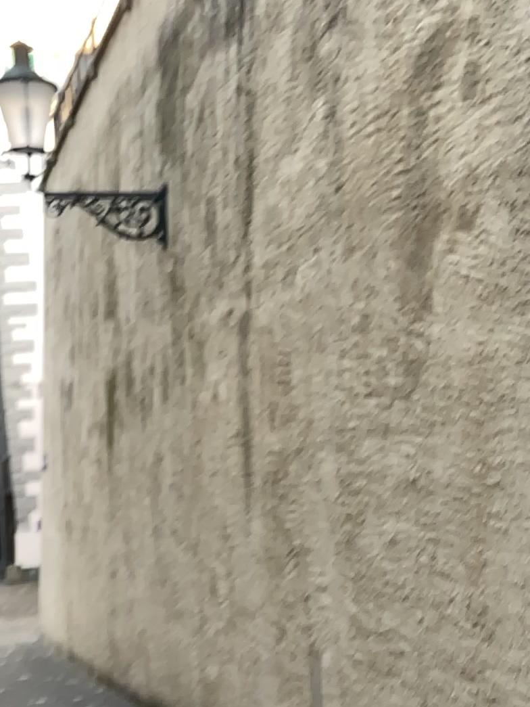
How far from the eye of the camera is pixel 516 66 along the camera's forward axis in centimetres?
324

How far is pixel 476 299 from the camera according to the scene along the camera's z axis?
3438mm

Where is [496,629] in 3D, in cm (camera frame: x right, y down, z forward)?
(71, 84, 333)

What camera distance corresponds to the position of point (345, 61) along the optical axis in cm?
451

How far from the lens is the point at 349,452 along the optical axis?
440 centimetres

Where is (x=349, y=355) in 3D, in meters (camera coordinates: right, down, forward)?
(0.34, 0.01, 4.41)

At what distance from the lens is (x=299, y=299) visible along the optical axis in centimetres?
494

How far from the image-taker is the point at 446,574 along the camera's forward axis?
363 cm

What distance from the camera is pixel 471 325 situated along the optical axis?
11.4 feet

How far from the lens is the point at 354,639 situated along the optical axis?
171 inches

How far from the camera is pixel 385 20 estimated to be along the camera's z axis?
13.5 feet
